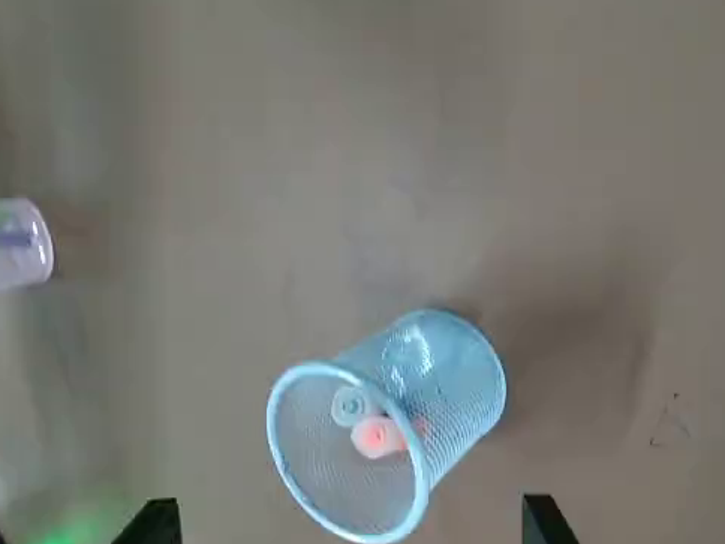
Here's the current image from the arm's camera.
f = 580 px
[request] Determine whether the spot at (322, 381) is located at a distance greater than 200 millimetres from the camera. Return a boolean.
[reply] True
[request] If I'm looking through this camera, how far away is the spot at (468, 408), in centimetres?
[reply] That's 28.0 centimetres.
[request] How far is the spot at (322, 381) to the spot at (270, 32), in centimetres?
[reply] About 21.0 centimetres, straight-line.
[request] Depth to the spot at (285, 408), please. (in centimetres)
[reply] I'd estimate 28.1 centimetres.
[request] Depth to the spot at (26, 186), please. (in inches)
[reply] Somewhere near 22.2 inches.
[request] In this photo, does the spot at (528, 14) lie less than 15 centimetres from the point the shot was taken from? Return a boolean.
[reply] False
